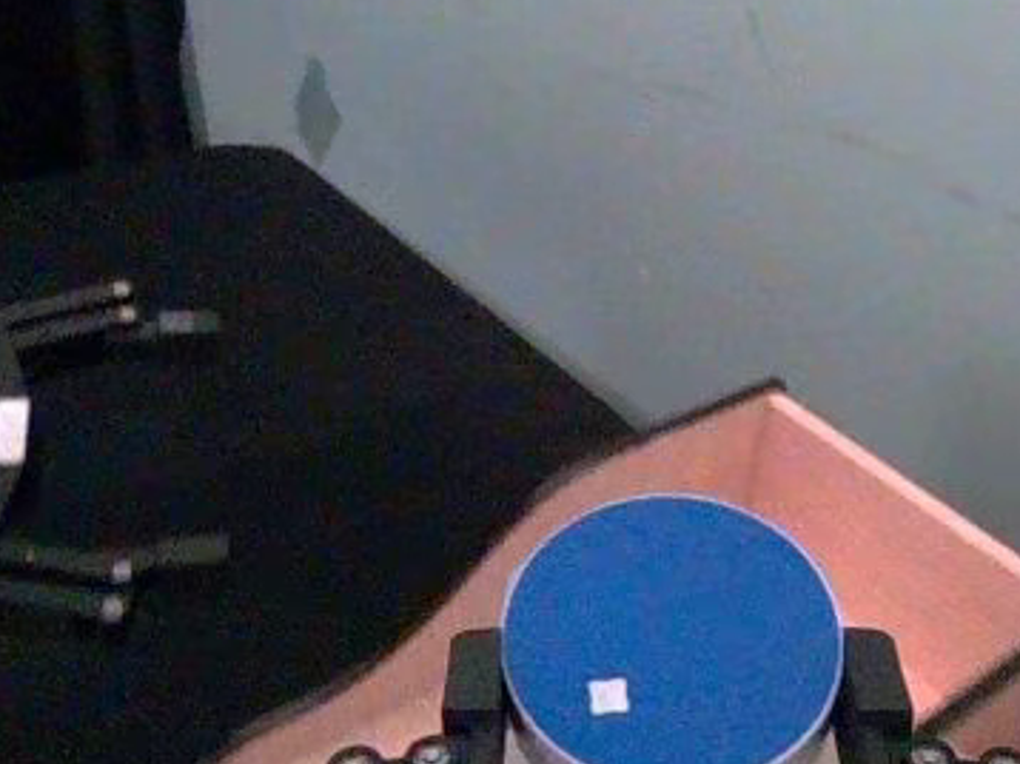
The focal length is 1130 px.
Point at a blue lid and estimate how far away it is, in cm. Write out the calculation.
Position in the image: (668, 625)
Edge pixels: (502, 644), (839, 644)
Span in the image = 839 - 502 = 337 px
Real span ≈ 4.4 cm
Distance = focal length * real span / span in the image = 1130 * 4.4 / 337 = 14.8 cm
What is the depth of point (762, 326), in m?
0.470
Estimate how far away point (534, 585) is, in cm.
15.4
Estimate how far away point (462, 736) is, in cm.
14.3
